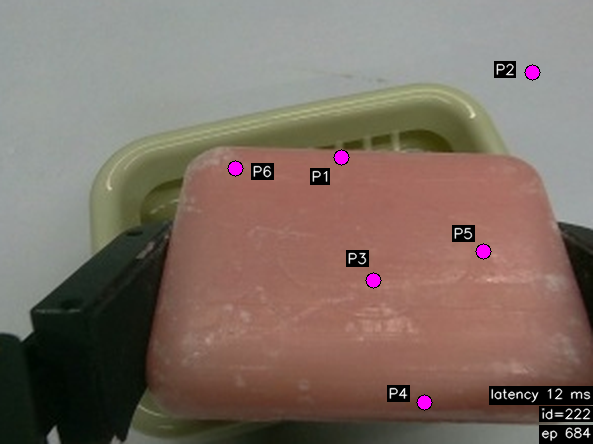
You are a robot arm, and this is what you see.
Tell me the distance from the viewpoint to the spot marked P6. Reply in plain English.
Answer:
I'd estimate 8.7 cm.
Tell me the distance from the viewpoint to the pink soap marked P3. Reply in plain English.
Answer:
The camera is 7.3 cm from the pink soap marked P3.
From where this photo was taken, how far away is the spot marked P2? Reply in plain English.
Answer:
Depth: 18.5 cm.
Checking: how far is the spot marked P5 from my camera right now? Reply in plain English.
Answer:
Depth: 7.6 cm.
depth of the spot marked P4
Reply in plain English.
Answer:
It's roughly 6.5 cm from the lens.
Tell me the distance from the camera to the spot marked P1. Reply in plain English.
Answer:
The spot marked P1 sits about 8.7 cm away.
